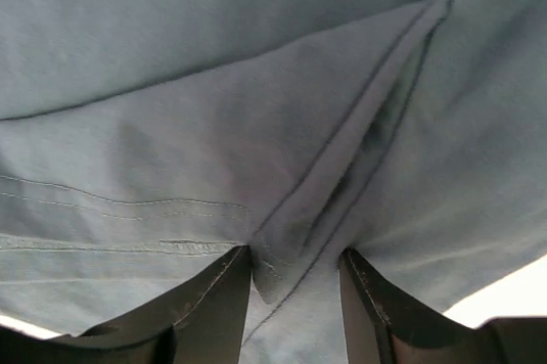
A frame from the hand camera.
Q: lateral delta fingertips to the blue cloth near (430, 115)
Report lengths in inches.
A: 1.6 in to the right, roughly.
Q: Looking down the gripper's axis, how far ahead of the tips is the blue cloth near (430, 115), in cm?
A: 1.2 cm or so.
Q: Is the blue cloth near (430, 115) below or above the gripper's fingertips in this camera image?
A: The blue cloth near (430, 115) appears above the gripper's fingertips in the camera image.
